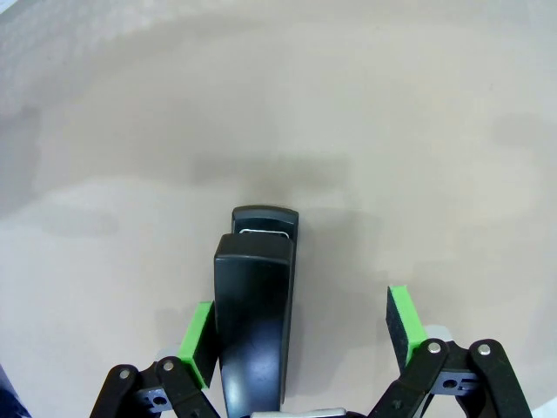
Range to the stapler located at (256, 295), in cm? 11.3 cm
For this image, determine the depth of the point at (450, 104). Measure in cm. 14.7 cm
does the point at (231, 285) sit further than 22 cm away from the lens No
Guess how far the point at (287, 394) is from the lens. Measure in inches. 7.1 in
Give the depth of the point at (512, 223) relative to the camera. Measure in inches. 6.2 in
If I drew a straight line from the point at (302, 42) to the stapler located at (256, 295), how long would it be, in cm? 12.3 cm
